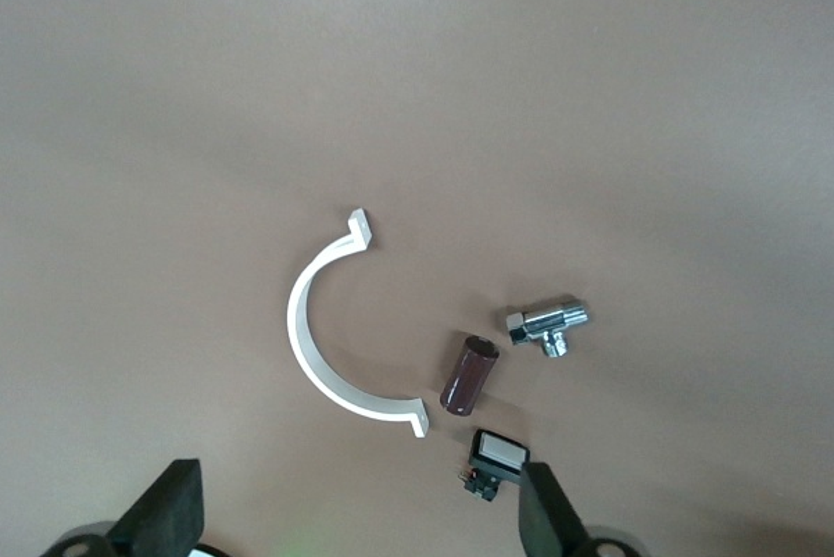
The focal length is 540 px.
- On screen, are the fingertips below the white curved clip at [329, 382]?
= yes
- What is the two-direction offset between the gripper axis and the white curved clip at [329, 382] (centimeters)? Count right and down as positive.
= (-4.7, 4.7)
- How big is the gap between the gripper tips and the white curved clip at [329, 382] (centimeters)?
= 31.0
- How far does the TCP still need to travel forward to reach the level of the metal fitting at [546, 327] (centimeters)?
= 24.4
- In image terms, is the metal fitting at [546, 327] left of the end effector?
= no
